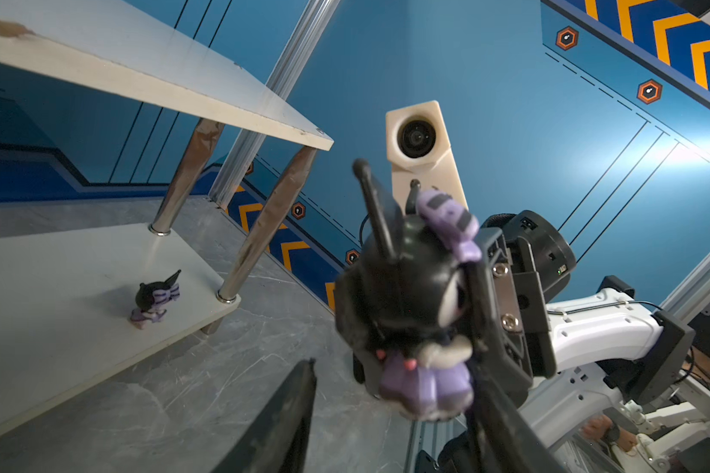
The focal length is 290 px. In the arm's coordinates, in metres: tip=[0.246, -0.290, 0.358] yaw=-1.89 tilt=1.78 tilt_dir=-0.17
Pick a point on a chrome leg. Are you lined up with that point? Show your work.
Chrome leg: at (268, 226)
Spot straight below the gripper: below the picture
Error right in the picture ~ -0.116 m
Error up in the picture ~ 0.324 m
Picture right, in the arm's axes = (cos(yaw), sin(yaw)) = (cos(-1.89), sin(-1.89)) = (-0.314, -0.949)
Picture up, in the arm's axes = (-sin(yaw), cos(yaw)) = (0.949, -0.314)
Move = error right * picture right + error up * picture up = -0.116 * (-0.314, -0.949) + 0.324 * (0.949, -0.314) = (0.344, 0.008) m
Goal = tip + move = (0.246, -0.290) + (0.344, 0.008) = (0.590, -0.282) m
Length of the move = sqrt(0.344**2 + 0.008**2) = 0.344 m
Lined up (within 0.02 m)? 0.344 >= 0.02, so no
